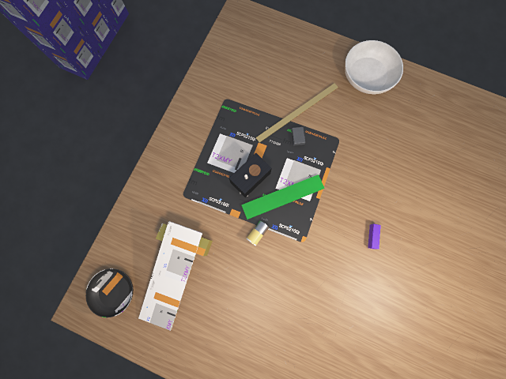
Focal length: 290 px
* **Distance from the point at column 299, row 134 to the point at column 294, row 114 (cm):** 5.9
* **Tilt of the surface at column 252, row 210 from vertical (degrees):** 90
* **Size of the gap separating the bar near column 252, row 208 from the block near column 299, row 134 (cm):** 8.0
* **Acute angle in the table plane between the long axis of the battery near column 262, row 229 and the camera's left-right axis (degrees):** 53
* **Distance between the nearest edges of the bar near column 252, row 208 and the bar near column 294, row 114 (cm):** 12.4
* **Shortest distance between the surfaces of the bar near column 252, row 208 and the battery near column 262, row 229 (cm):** 1.4
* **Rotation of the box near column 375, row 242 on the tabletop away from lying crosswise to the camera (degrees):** 81
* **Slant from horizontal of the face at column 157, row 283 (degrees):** 17
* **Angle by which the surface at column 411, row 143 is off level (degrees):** 0
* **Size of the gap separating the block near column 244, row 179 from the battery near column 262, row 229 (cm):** 6.2
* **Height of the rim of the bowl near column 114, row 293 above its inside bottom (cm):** 2.2
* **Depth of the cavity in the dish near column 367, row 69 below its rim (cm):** 3.4
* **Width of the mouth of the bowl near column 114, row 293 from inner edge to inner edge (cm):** 9.4
